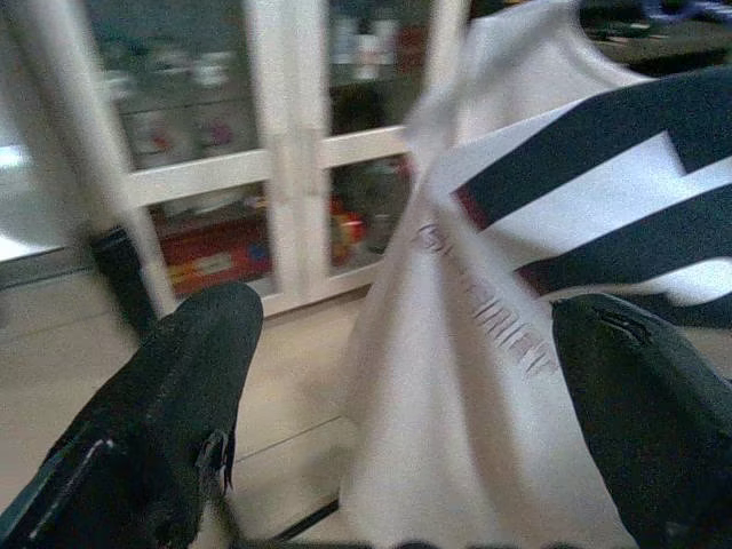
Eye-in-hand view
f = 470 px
is point (209,366) closer than 59 millimetres to the camera
Options: No | Yes
No
What's farther from the viewpoint: point (518,313) or point (566,249)?
Options: point (566,249) | point (518,313)
point (518,313)
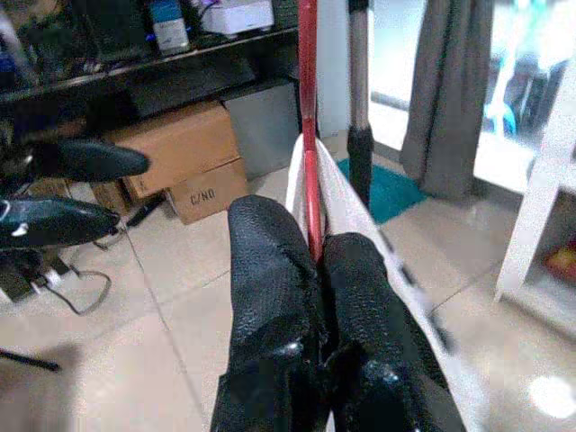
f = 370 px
is point (463,309) closer than 2000 millimetres to the camera
Options: No | Yes
Yes
What's farther from the viewpoint: point (25,79) or point (367,166)?
Options: point (367,166) | point (25,79)
point (25,79)
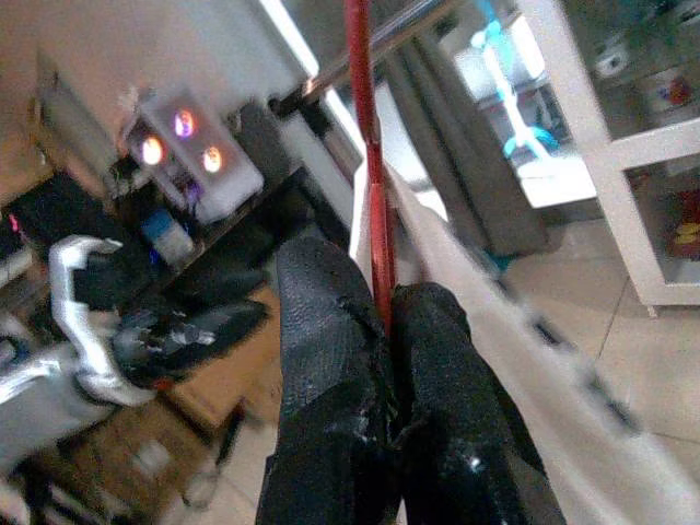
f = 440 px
is point (352,291) closer than 200 millimetres to the camera
Options: No | Yes
Yes
What's farther from the viewpoint: point (611,313) or point (502,392)?
Options: point (502,392) | point (611,313)
point (611,313)
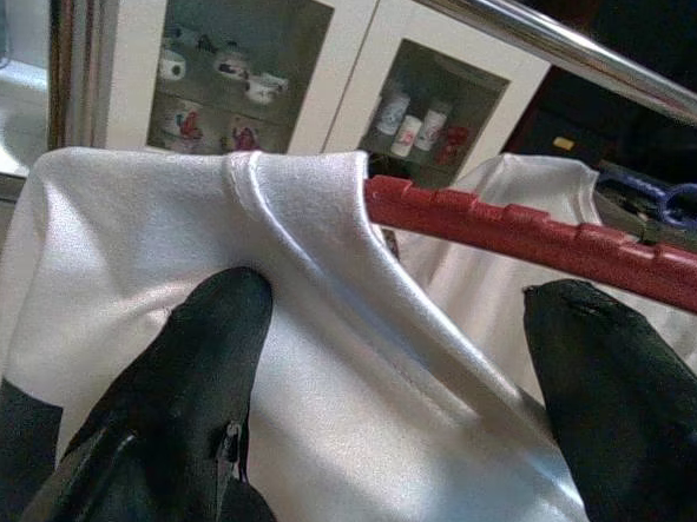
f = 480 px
is point (92,141) closer than 500 millimetres to the camera
Options: No | Yes
Yes
What's farther from the viewpoint: point (531,322) or point (268,38)?
Options: point (531,322) | point (268,38)
point (268,38)
